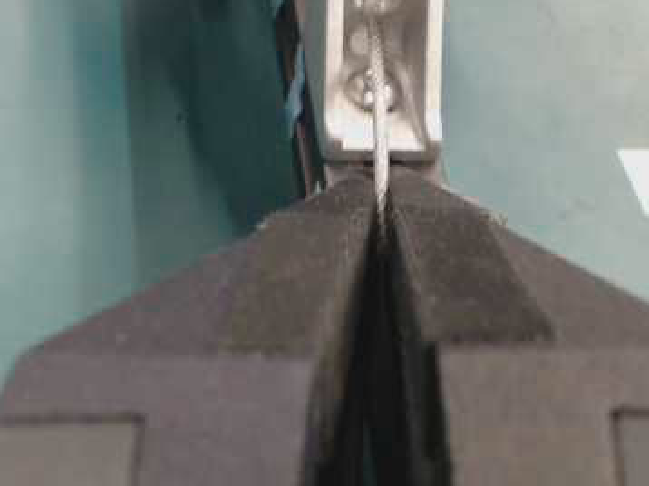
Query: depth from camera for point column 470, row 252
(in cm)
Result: 13 centimeters
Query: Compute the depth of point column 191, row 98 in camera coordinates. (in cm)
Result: 23 centimeters
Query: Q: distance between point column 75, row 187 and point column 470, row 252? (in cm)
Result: 11 centimeters
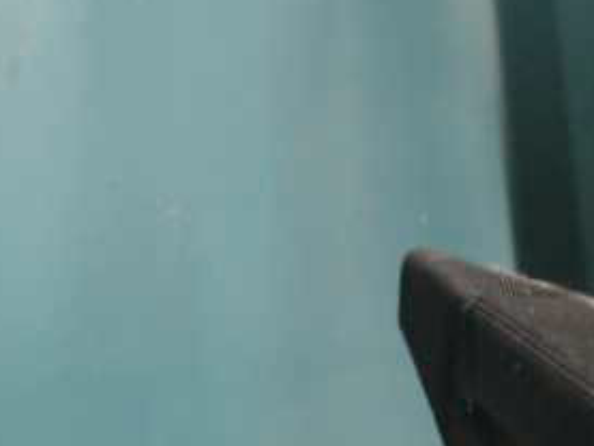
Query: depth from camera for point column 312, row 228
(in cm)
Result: 27 centimeters
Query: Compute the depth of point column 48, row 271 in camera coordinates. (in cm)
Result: 26 centimeters
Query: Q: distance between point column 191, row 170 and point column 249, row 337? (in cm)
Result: 4 centimeters
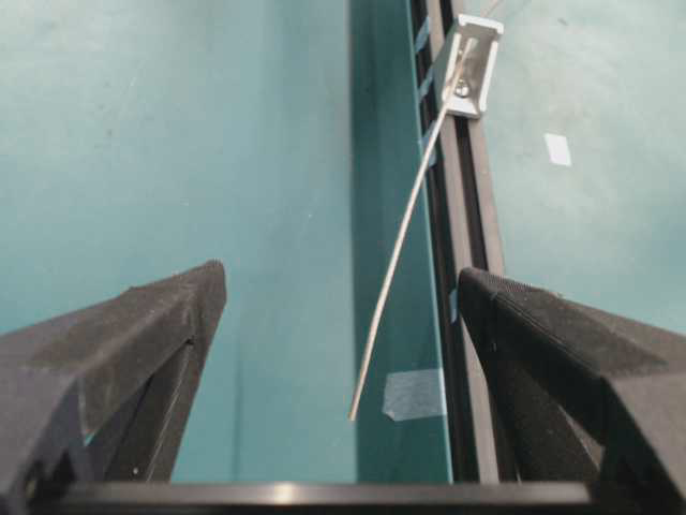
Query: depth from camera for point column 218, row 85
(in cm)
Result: 31 centimeters
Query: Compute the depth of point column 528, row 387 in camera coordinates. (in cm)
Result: 14 centimeters
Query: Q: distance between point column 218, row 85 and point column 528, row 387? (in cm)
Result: 22 centimeters
